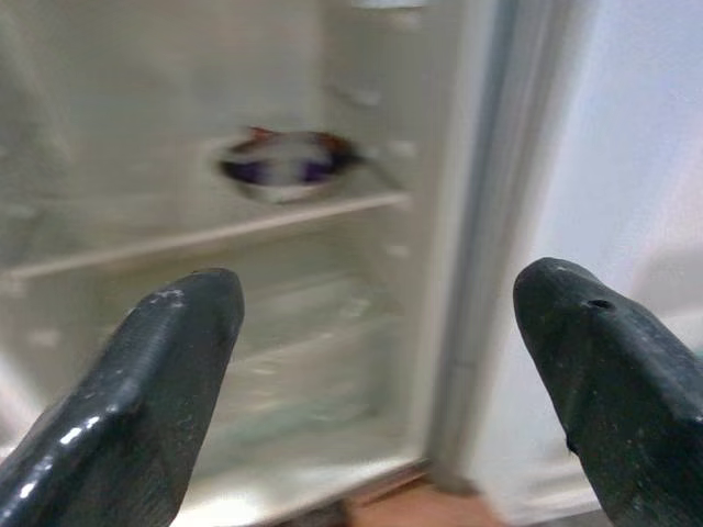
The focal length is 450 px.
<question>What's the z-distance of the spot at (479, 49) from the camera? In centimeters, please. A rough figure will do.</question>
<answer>approximately 33 centimeters</answer>
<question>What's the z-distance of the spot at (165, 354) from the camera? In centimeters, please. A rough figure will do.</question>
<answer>approximately 6 centimeters</answer>
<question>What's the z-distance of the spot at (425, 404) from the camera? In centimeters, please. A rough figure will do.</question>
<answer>approximately 61 centimeters</answer>
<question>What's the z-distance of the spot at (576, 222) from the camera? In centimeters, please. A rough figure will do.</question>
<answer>approximately 33 centimeters</answer>
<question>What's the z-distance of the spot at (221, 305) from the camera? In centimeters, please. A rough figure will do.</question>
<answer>approximately 9 centimeters</answer>
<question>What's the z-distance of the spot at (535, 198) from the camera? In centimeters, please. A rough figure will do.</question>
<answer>approximately 35 centimeters</answer>
